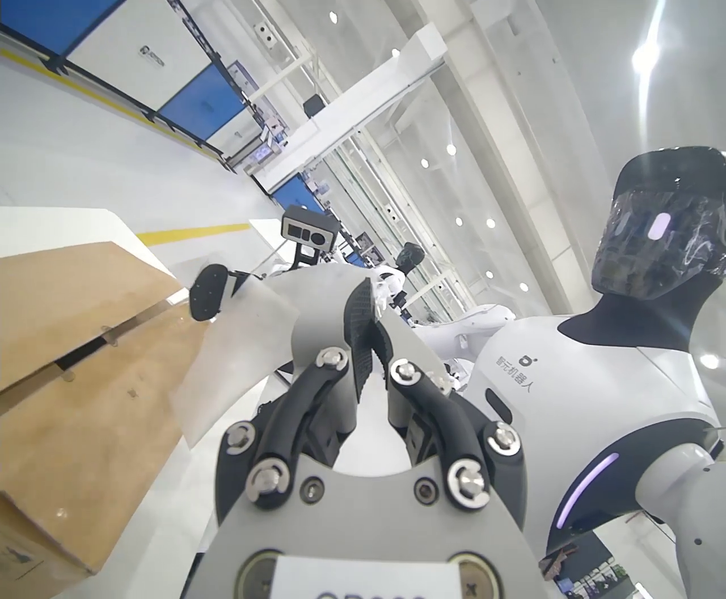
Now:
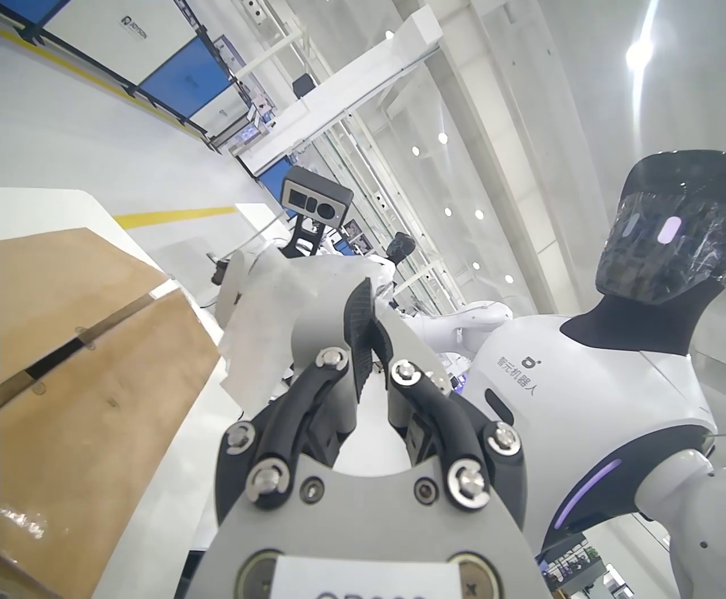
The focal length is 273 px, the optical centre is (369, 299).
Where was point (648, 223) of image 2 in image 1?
[638, 221]
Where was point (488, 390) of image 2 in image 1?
[488, 390]
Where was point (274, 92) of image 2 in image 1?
[286, 113]
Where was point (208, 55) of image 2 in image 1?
[222, 80]
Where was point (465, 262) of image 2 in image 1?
[478, 272]
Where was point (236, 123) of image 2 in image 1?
[250, 144]
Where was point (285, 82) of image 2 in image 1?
[296, 103]
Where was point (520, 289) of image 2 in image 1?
[536, 296]
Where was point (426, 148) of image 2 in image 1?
[435, 160]
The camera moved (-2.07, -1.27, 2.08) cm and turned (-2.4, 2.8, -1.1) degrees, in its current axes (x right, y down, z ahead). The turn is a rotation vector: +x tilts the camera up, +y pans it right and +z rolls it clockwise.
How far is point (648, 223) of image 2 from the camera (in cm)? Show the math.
Same point in image 1: (638, 221)
Lens distortion: too large to triangulate
Depth by eye ≈ 33.8 cm
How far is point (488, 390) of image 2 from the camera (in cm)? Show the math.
Same point in image 1: (488, 390)
Lens distortion: small
Corrected for the turn = (488, 390) rotated by (2.4, -2.8, 1.1) degrees = (469, 378)
Shift in x = 469 - 488 = -19 px
Pixels from centre = 469 - 369 = 100 px
Depth = (focal length × move right - pixels from centre × move ahead) / shift = (273 × (-2.07) - 100 × 2.08) / (-19) = (-565.11 - 208) / (-19) = -773.11 / (-19) = 40.7 cm
